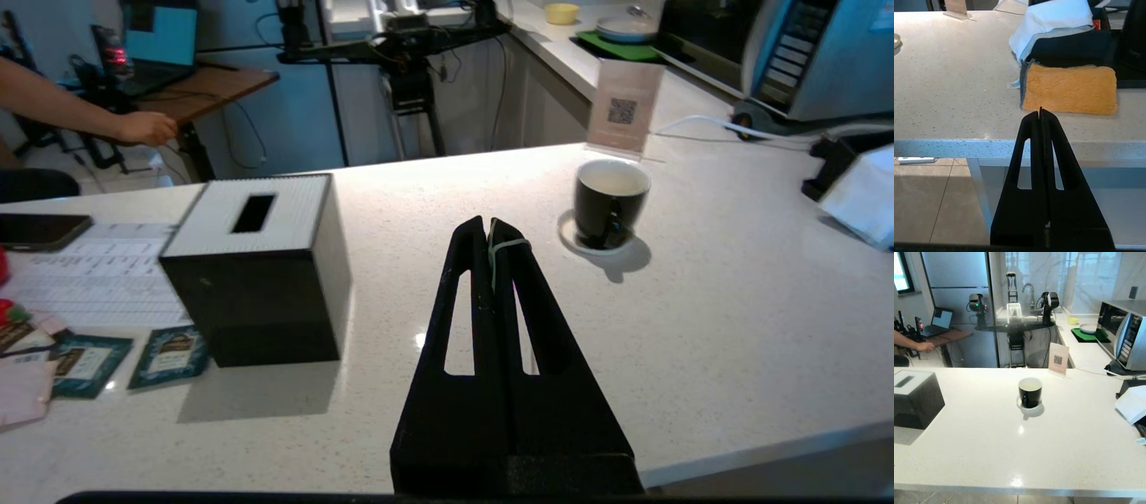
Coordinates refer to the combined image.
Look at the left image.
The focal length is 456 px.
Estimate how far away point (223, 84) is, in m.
1.303
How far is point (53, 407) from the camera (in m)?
0.433
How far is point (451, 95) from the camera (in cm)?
193.3
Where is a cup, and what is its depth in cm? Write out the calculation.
Pixel: (611, 202)
Edges: (600, 250), (617, 160)
Apparent size = sqrt((617 - 600)**2 + (250 - 160)**2) = 92 px
Actual size ~ 12.1 cm
Distance = focal length * actual size / apparent size = 456 * 12.1 / 92 = 60.0 cm
